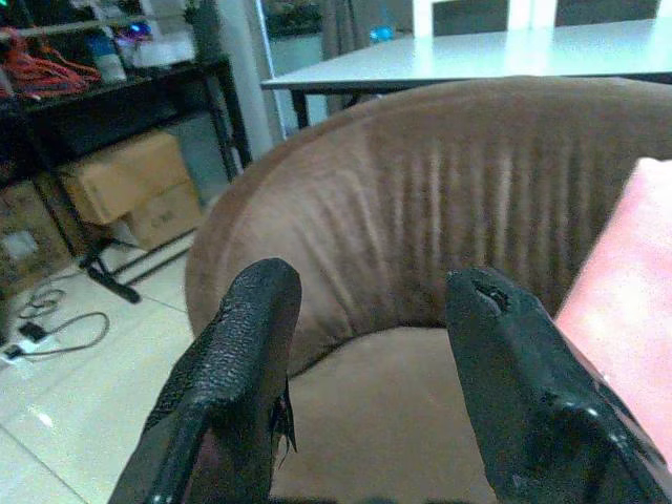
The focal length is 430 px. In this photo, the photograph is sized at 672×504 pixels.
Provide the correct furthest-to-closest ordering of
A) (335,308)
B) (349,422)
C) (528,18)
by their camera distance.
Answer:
(528,18) > (335,308) > (349,422)

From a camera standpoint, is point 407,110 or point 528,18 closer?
point 407,110

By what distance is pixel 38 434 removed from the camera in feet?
3.677

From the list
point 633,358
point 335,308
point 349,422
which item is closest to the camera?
point 633,358

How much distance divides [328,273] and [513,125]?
0.355 meters

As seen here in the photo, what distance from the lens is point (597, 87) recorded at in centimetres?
60.2

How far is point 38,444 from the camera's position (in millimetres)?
1091

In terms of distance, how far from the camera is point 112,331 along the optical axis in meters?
1.442

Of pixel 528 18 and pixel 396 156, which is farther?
pixel 528 18

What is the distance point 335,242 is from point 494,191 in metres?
0.250

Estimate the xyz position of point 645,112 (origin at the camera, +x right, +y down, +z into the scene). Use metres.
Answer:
(0.394, -0.180, 0.557)

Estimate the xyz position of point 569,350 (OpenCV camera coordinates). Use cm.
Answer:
(3.6, 1.6, 6.7)

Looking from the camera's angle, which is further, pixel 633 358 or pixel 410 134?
pixel 410 134

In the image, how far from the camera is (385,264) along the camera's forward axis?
697 mm

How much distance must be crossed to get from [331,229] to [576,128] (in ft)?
1.234

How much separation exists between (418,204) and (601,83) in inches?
12.10

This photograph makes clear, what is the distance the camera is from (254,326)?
0.232 ft

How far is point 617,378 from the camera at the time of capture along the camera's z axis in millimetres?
404

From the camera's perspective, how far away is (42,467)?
1031 millimetres

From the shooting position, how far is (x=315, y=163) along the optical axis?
2.198 feet

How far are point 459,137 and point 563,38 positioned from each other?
577 mm

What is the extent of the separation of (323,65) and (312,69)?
45 millimetres

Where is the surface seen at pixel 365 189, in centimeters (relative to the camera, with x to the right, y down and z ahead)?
(3.7, -9.7, 67.8)
